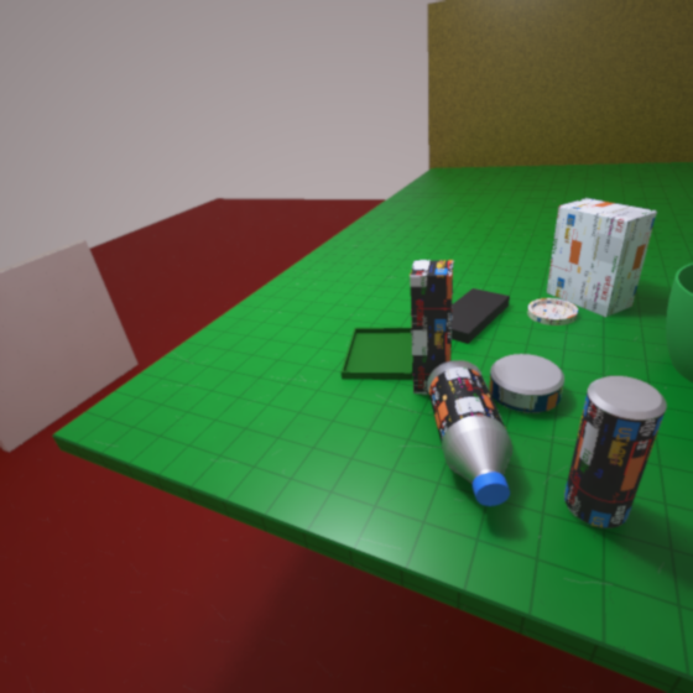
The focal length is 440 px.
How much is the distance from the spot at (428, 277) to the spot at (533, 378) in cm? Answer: 18.0
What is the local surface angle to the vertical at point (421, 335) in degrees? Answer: 0
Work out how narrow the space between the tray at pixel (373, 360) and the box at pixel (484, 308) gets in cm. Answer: 2.2
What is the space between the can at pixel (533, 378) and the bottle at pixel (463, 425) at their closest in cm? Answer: 1.6
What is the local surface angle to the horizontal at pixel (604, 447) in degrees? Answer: 90
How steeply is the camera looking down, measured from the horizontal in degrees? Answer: 31
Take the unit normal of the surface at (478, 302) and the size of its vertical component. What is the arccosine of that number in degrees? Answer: 0
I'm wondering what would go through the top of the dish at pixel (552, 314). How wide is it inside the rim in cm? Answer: 6.6
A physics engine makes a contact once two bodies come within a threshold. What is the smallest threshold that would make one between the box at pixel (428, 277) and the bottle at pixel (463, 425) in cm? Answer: 1.8
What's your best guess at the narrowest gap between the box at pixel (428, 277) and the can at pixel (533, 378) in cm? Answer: 5.0
